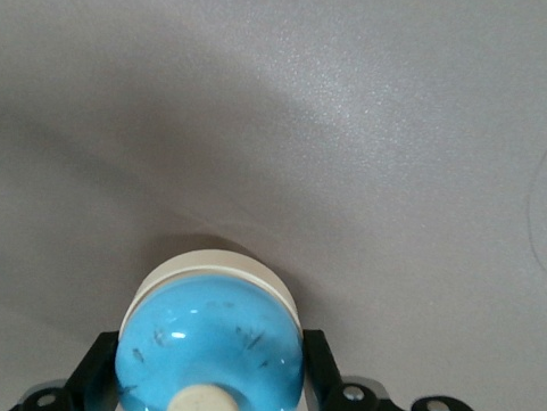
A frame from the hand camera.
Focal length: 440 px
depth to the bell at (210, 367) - 121 millimeters.
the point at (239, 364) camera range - 122 millimeters.
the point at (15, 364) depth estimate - 166 millimeters.
